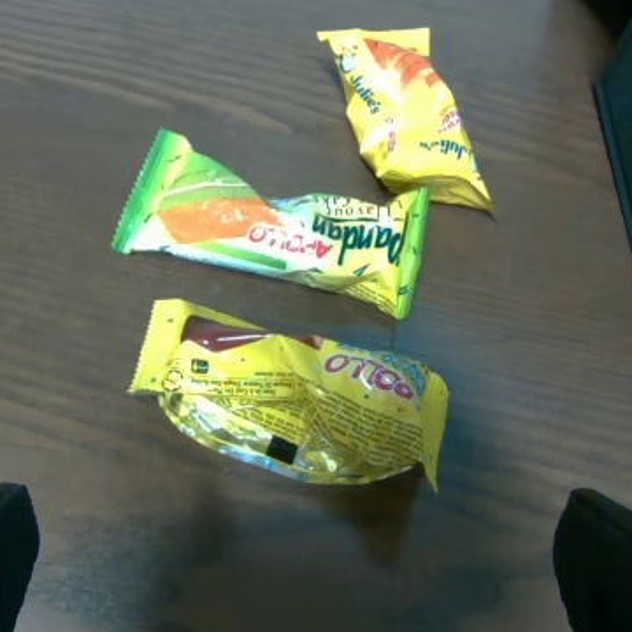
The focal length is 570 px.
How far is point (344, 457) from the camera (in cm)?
18.6
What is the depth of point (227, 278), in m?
0.237
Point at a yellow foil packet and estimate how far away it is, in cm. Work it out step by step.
Pixel: (320, 409)
Opposite edges: (138, 364), (441, 440)
Size in the image = √((441 − 138)² + (440 − 364)²) = 312 px
Actual size ≈ 10.3 cm
Distance from the camera = focal length × actual size / size in the image = 570 × 10.3 / 312 = 18.8 cm
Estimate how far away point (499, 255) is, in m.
0.259
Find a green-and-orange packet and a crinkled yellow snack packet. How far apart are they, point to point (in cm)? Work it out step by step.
Green-and-orange packet: pixel (332, 243), depth ≈ 22.3 cm
Crinkled yellow snack packet: pixel (415, 146), depth ≈ 25.4 cm
Offset in the image plane ≈ 6.1 cm
Depth offset = 25.4 − 22.3 = 3.1 cm
Distance = √(offset in the image plane² + depth offset²) = √(6.1² + 3.1²) = 6.8 cm
